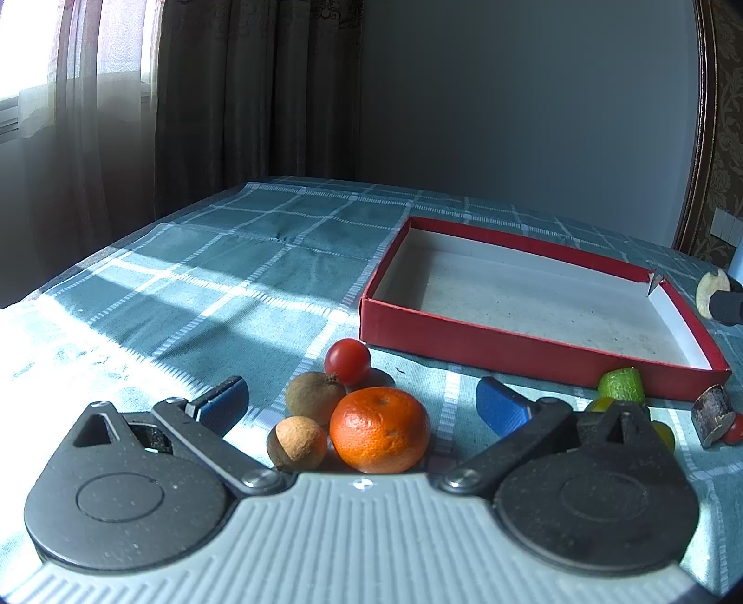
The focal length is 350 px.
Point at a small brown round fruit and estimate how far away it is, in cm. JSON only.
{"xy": [297, 443], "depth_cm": 13.2}
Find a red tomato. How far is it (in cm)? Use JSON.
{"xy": [347, 359], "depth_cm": 18.7}
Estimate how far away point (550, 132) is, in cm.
92.5
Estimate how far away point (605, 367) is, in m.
0.176
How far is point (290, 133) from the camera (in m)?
0.932
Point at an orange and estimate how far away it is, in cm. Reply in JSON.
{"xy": [380, 429], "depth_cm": 13.2}
